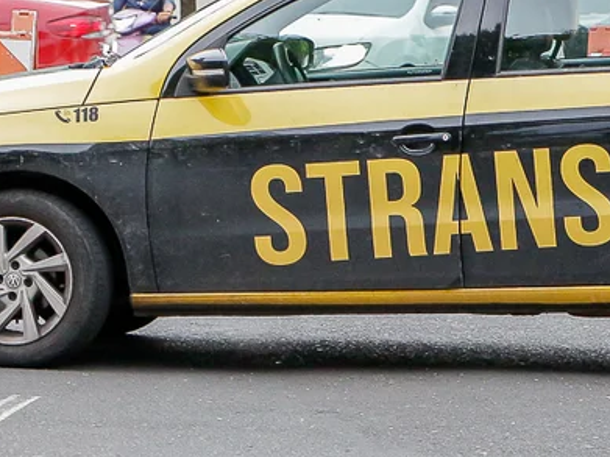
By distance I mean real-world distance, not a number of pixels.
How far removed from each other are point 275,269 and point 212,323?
5.55ft

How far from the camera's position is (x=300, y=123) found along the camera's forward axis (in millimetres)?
8579

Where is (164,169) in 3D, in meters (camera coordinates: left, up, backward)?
(0.49, 0.21, -8.66)

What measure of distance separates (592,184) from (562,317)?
2308mm

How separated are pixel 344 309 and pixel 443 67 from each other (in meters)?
0.92

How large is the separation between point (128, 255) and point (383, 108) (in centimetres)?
104

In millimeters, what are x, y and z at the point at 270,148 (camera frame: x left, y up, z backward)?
(119, 277, -8587)

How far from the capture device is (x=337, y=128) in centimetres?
854

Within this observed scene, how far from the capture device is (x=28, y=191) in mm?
8799

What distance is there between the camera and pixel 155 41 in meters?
8.89

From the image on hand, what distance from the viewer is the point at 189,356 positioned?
9289 mm

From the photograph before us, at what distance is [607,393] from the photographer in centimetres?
837

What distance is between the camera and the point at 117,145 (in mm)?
8666

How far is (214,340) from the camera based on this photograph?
9774 mm

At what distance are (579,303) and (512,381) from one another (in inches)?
14.3

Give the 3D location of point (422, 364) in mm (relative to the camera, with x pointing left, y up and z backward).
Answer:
(-431, -500, -9100)

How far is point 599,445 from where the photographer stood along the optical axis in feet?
24.1

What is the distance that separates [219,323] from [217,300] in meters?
1.59
